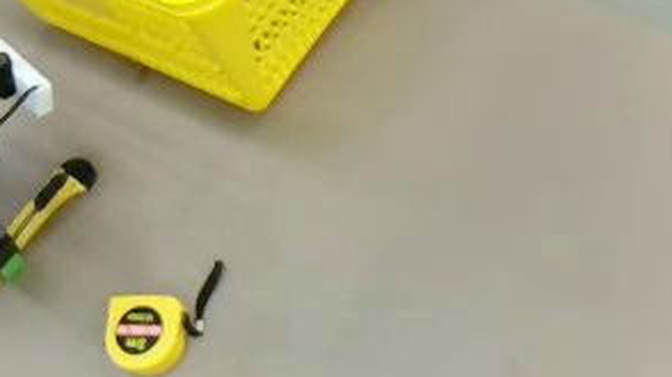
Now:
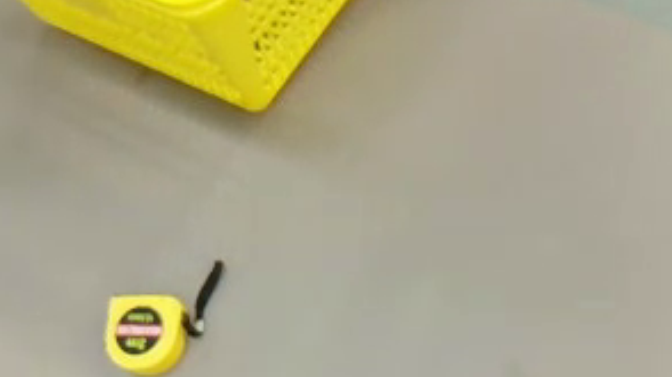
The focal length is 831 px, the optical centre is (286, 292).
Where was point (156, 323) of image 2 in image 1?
[156, 323]
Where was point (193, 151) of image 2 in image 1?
[193, 151]
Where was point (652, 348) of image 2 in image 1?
[653, 349]
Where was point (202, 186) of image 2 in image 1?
[202, 186]
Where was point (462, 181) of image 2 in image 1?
[463, 181]
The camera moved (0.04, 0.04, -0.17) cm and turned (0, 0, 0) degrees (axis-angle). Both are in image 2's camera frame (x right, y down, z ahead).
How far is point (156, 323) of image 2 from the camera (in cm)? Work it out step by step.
In image 1: (156, 323)
Lens distortion: small
Corrected for the turn = (156, 323) rotated by (0, 0, 0) degrees = (156, 323)
Shift in x = 156 − 156 = 0 px, too small to triangulate
Depth by eye ≈ 60.6 cm
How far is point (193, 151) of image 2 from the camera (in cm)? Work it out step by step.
In image 1: (193, 151)
Lens distortion: small
Corrected for the turn = (193, 151) rotated by (0, 0, 0) degrees = (193, 151)
Shift in x = 193 − 193 = 0 px, too small to triangulate
Depth by eye ≈ 67.9 cm
